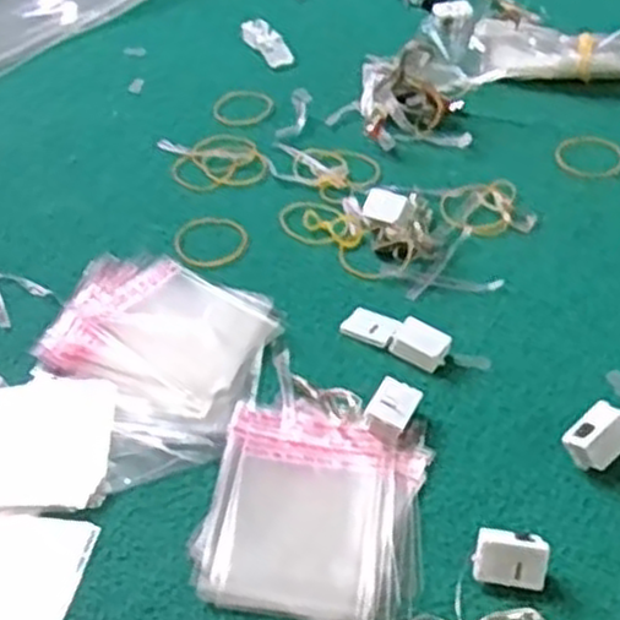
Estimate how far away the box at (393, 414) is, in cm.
42.0
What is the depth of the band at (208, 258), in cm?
53.3
